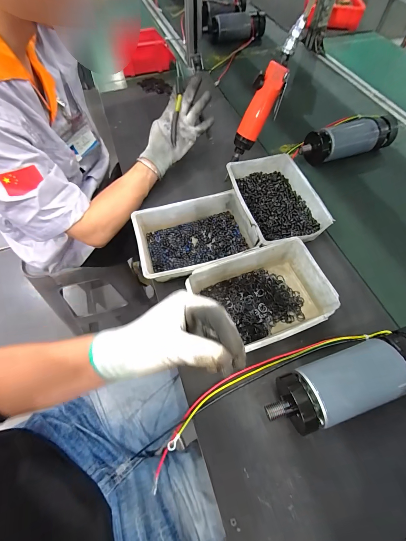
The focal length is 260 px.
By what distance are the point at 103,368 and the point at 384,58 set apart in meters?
1.41

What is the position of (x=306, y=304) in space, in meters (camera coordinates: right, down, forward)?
(0.173, 0.056, 0.427)

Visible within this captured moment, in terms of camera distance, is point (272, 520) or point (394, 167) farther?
point (394, 167)

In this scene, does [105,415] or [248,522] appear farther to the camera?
[105,415]

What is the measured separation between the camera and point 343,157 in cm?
61.1

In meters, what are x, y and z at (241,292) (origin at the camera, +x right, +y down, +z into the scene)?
(0.064, 0.037, 0.428)

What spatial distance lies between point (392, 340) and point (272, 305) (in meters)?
0.16

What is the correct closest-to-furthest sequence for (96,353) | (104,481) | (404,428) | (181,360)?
(181,360) < (96,353) < (404,428) < (104,481)

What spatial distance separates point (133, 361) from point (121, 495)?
30.0 centimetres

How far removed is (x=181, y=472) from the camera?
45.9 centimetres

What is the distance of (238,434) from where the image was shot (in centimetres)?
33.8

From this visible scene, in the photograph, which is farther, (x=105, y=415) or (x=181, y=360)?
(x=105, y=415)

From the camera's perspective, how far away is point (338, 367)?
0.33 metres

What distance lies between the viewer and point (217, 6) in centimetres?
103.0

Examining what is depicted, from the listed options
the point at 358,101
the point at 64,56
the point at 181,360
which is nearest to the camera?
the point at 181,360

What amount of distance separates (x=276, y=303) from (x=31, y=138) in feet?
1.59

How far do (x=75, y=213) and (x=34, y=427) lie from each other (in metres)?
0.36

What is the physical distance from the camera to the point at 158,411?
48.3cm

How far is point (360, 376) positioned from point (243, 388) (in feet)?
0.49

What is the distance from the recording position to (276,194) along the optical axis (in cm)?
53.1

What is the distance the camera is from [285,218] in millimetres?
498

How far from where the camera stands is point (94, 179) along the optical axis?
2.192 ft

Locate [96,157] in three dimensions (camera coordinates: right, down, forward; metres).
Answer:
(-0.307, -0.325, 0.735)
